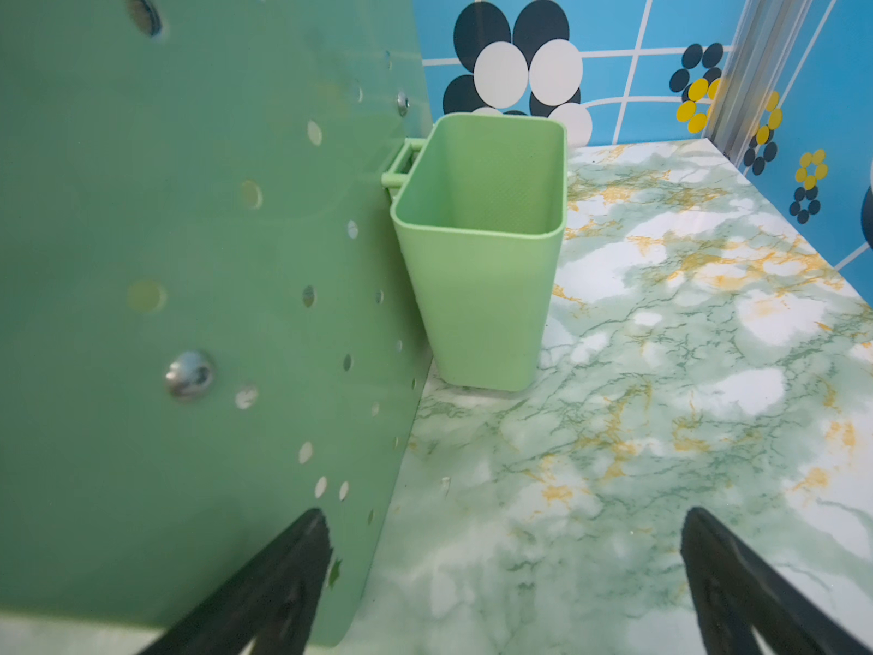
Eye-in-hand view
Aiming the tool tip at the small green cup without moving forward requires 0.6 cm to the left and 5.0 cm up.
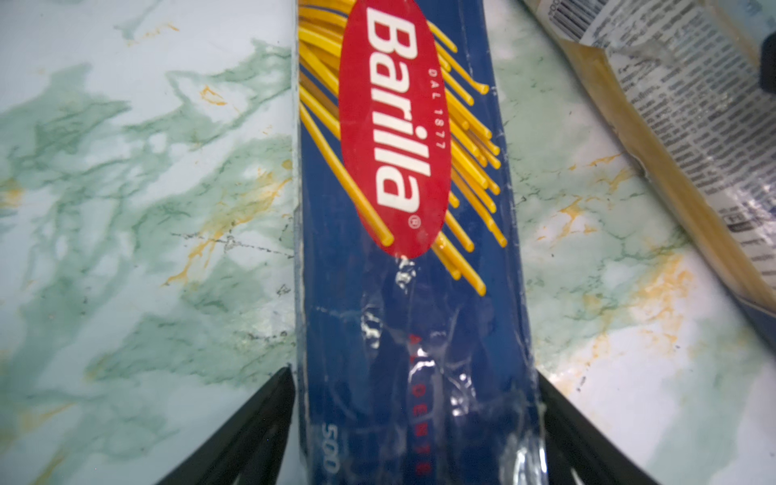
Aiming the tool tip at the dark blue Barilla pack seen at (403, 252) without moving forward requires 0.1 cm to the right and 4.9 cm up.
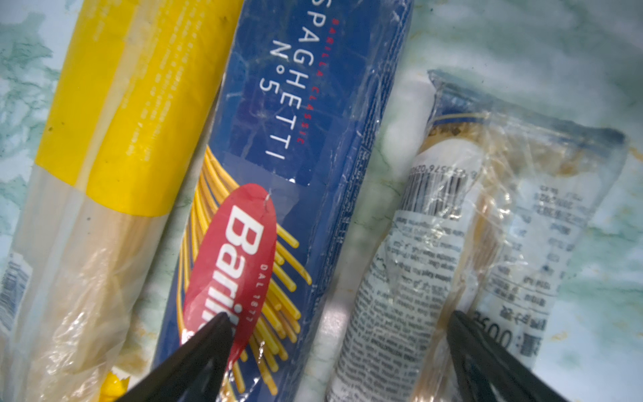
Aiming the tool tip at the dark blue Barilla pack seen at (296, 139) without moving forward requires 1.6 cm to the left and 6.6 cm up.
